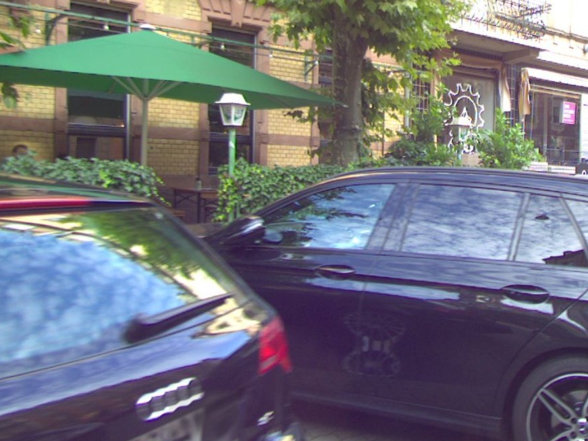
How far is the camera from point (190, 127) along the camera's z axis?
12.2 m

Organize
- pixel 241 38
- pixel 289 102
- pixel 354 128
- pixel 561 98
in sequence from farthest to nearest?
pixel 561 98
pixel 241 38
pixel 289 102
pixel 354 128

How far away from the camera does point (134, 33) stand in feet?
30.7

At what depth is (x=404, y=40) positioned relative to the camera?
9.93m

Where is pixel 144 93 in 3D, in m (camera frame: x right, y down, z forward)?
(-2.07, -1.73, 9.82)

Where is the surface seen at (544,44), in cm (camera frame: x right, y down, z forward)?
(604, -408, 1538)

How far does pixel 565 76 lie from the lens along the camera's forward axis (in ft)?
57.2

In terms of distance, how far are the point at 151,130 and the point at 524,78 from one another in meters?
9.79

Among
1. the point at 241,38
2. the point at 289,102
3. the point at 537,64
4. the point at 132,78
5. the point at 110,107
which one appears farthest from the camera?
the point at 537,64

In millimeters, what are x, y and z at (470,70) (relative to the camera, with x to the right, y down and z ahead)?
(4239, -3458, 15522)

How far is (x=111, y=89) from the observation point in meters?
11.1

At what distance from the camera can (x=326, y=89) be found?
11.2 meters

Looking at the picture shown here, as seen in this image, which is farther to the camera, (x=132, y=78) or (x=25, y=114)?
(x=25, y=114)

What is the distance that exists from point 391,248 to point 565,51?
16.5 m

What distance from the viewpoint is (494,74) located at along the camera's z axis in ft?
52.4

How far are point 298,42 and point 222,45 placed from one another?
65.1 inches

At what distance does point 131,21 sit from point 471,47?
8.47m

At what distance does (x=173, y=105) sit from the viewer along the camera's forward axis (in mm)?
11974

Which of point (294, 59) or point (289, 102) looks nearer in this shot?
point (289, 102)

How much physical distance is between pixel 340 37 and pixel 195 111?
3.37m

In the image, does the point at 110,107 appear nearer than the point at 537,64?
Yes

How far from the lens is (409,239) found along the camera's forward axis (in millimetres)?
3437

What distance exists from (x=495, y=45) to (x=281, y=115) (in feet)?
19.7
